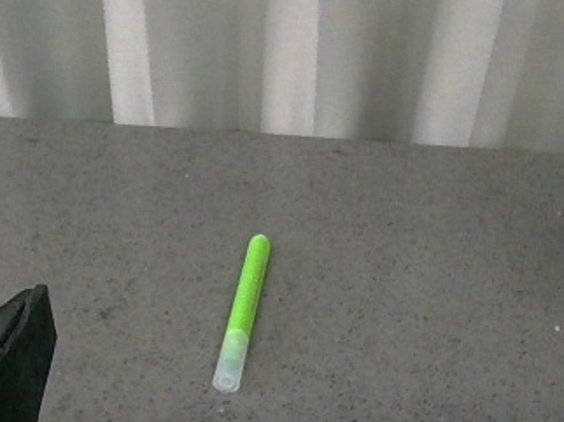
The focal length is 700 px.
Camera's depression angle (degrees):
34
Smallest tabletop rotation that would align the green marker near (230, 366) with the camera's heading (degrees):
5
